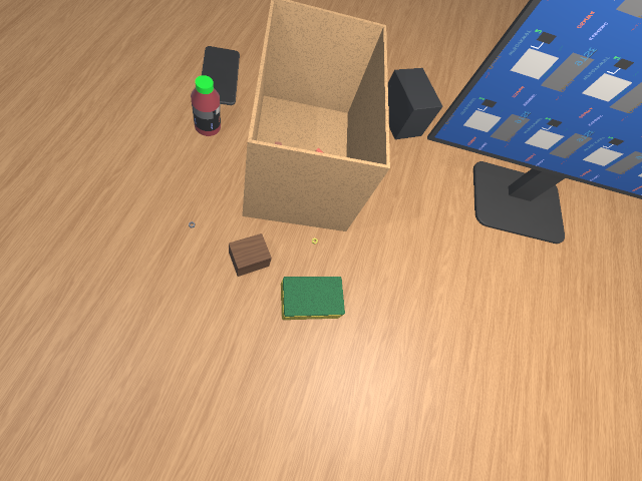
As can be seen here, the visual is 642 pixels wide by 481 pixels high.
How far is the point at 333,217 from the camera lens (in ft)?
2.199

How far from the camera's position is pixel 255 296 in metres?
0.632

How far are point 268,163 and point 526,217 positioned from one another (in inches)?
24.07

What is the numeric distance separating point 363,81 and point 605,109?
40.7 centimetres

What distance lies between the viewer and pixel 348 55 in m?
0.699

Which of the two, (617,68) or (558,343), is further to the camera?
(558,343)

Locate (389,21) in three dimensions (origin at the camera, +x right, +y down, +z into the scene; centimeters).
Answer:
(18.6, -59.4, 100.2)

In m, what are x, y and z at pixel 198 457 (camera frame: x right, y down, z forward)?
(-0.174, 0.308, 0.525)

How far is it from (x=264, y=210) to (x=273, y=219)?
0.118ft

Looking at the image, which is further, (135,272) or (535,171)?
(535,171)

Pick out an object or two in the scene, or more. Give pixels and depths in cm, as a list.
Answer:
- monitor (553, 112): 60.3 cm
- box (411, 103): 75.7 cm
- bottle (206, 106): 66.2 cm
- phone (222, 72): 79.4 cm

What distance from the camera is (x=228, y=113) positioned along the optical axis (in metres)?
0.766

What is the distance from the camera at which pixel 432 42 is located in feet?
3.309

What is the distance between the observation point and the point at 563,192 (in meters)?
0.895

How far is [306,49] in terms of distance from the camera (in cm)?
69.2

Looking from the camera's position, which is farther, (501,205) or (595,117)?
(501,205)

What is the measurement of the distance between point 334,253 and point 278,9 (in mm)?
431

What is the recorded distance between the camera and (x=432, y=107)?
76.7 centimetres
